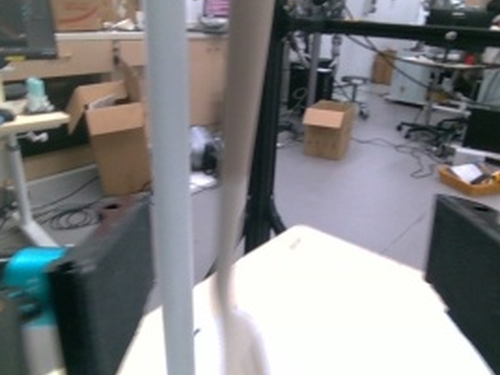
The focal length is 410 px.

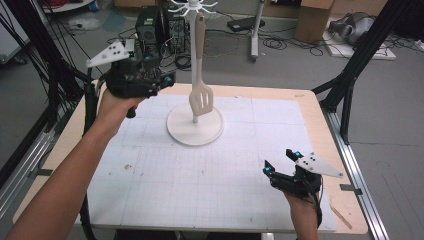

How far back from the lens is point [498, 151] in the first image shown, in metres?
Judging by eye, point [498, 151] in the first image shown is 3.15 meters from the camera.

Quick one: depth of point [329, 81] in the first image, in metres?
Measured from the camera, point [329, 81] in the first image is 3.76 meters away.

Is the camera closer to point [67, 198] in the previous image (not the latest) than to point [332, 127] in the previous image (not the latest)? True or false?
True

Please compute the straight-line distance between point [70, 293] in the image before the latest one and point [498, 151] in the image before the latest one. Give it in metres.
The direct distance between point [70, 293] in the image before the latest one and point [498, 151] in the image before the latest one works out to 3.68 meters.

